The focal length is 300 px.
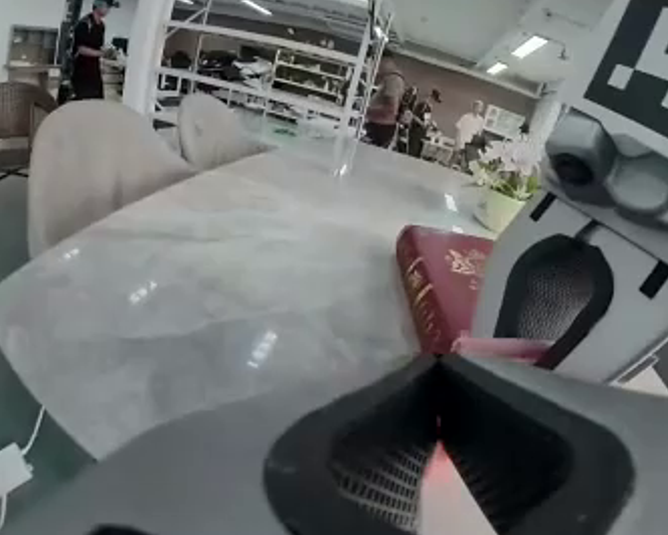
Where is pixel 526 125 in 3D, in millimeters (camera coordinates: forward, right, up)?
(4004, 3146, 2357)

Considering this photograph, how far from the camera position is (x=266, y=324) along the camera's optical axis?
0.256 metres

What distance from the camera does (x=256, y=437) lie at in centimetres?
17.8

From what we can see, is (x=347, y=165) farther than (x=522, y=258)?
Yes

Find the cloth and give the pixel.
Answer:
(437,475)

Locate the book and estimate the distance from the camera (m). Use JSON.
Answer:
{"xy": [437, 280], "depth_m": 0.267}

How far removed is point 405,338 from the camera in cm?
26.4

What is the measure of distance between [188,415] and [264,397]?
47mm

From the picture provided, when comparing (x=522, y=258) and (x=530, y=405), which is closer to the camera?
(x=530, y=405)

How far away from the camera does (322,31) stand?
16.310ft

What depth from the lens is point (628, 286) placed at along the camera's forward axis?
0.087 metres

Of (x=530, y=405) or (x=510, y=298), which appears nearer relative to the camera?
(x=530, y=405)

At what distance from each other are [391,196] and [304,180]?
0.177 m

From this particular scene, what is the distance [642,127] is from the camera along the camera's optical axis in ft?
0.211

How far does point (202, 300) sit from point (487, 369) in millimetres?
241

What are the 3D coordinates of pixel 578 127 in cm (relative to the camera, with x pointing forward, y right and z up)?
(8.8, 9.8, 5.6)

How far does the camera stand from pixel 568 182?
101mm

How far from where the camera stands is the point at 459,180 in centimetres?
92.7

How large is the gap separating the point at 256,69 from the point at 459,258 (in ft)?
8.788
